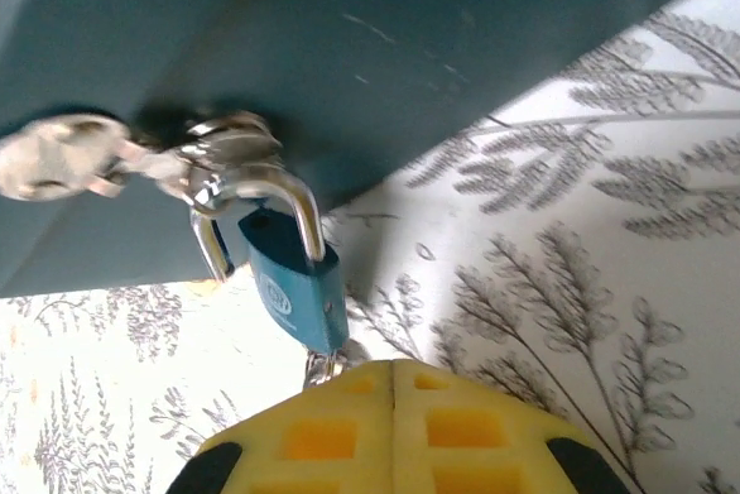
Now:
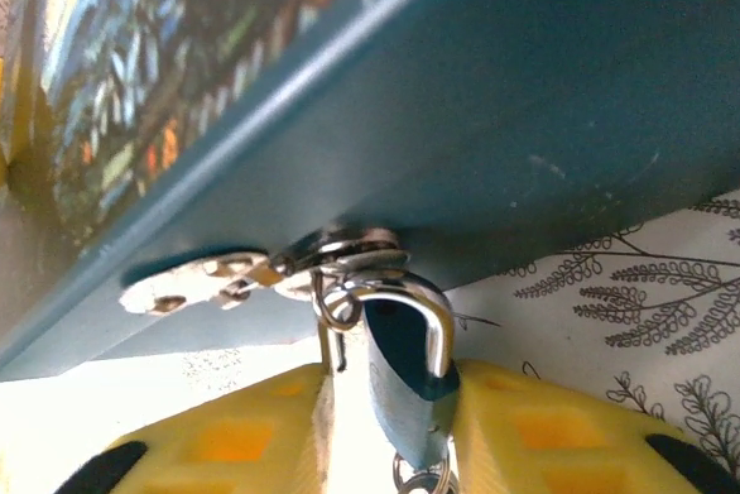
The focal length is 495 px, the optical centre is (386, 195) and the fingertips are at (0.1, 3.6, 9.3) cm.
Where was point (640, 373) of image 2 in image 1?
[511, 232]
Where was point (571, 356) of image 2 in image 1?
[456, 230]
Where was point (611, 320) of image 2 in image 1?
[486, 191]
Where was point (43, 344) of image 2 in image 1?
out of view
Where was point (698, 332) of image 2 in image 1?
[553, 186]
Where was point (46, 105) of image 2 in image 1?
out of view
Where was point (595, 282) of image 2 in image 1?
[471, 160]
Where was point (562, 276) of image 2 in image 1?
[444, 160]
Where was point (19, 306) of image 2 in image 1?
out of view
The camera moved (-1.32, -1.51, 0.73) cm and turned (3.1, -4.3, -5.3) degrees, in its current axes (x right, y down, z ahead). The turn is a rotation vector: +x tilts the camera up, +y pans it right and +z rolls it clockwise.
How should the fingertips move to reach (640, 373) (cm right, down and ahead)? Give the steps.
Match in image 1: (511, 232)
Lens distortion: small
With the camera's turn undone = (511, 232) rotated by (-3.1, 4.3, 5.3) degrees = (547, 274)
Shift in y = 274 - 373 = -99 px
Pixels from centre = 274 - 195 = 79 px
Depth = (focal length · move down - pixels from centre · move ahead) / shift = (495 · (-1.51) - 79 · 0.73) / (-99) = (-747.45 - 57.67) / (-99) = -805.12 / (-99) = 8.1 cm
Right of the camera = (x - centre x) · depth / focal length = (640 - 386) · 8.1 / 495 = 4.2 cm
Down from the camera = (y - centre y) · depth / focal length = (373 - 195) · 8.1 / 495 = 2.9 cm
Offset = (right, down, depth) - fingertips = (4.2, 2.9, 8.1) - (0.1, 3.6, 9.3) = (4.1, -0.7, -1.2) cm
Would closing now pinch that exact spot? maybe
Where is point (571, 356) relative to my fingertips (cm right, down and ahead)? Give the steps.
Match in image 1: (456, 230)
Lens distortion: small
With the camera's turn undone = (456, 230) rotated by (-3.1, 4.3, 5.3) degrees = (490, 266)
Shift in y = 266 - 356 = -90 px
Pixels from centre = 266 - 195 = 71 px
Depth = (focal length · move down - pixels from centre · move ahead) / shift = (495 · (-1.51) - 71 · 0.73) / (-90) = (-747.45 - 51.83) / (-90) = -799.28 / (-90) = 8.9 cm
Right of the camera = (x - centre x) · depth / focal length = (571 - 386) · 8.9 / 495 = 3.3 cm
Down from the camera = (y - centre y) · depth / focal length = (356 - 195) · 8.9 / 495 = 2.9 cm
Offset = (right, down, depth) - fingertips = (3.3, 2.9, 8.9) - (0.1, 3.6, 9.3) = (3.2, -0.7, -0.4) cm
Would closing now pinch that exact spot? maybe
